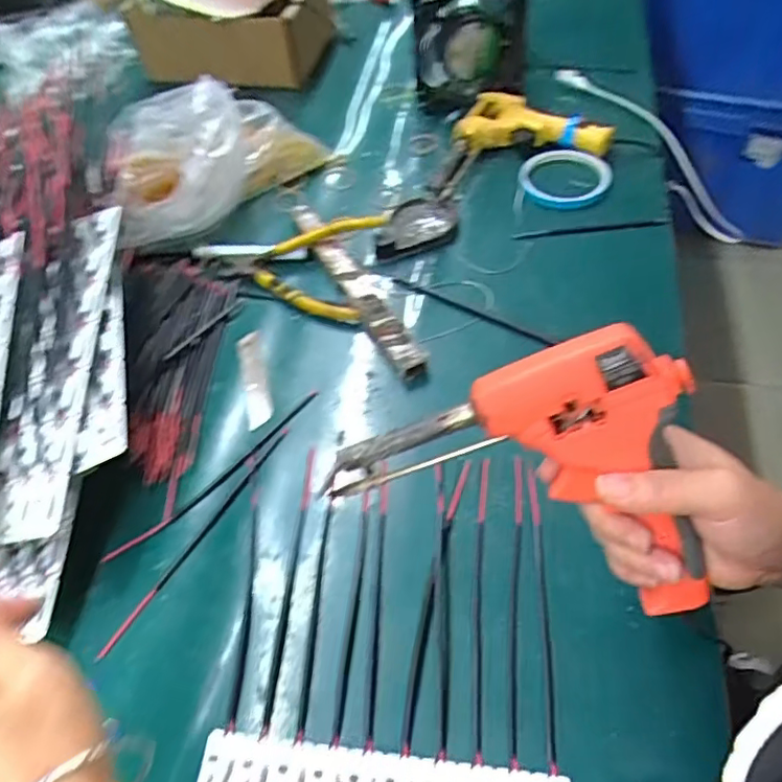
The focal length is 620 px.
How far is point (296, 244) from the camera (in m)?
0.547
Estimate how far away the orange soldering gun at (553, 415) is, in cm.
32.0
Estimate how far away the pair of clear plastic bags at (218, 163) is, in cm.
59.9
